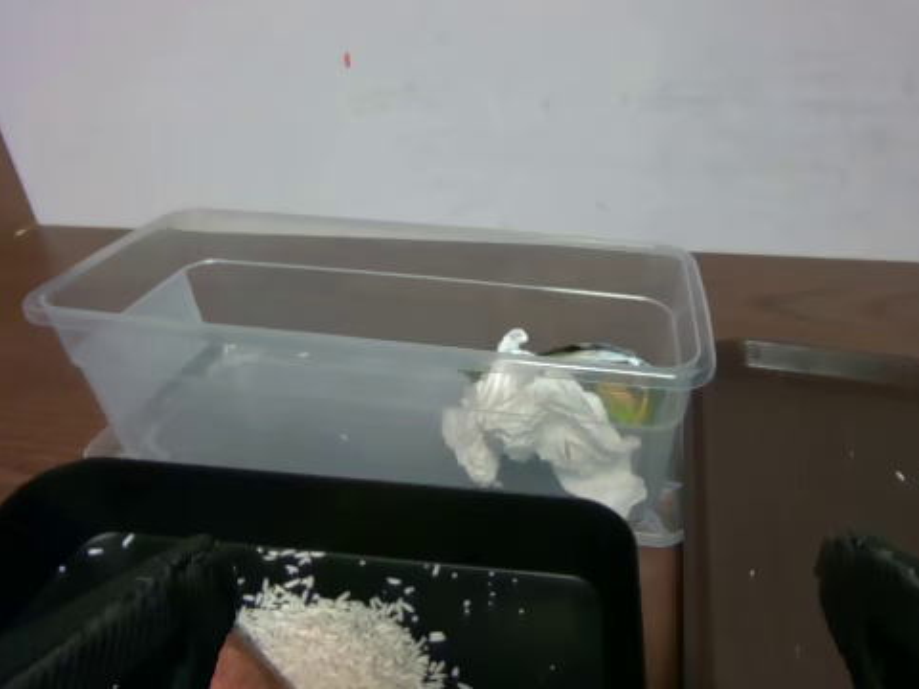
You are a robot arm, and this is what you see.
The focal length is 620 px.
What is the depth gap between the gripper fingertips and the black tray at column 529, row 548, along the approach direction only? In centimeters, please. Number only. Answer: 14.4
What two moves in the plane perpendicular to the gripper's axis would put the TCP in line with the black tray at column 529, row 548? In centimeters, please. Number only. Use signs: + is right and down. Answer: 0.3, 13.6
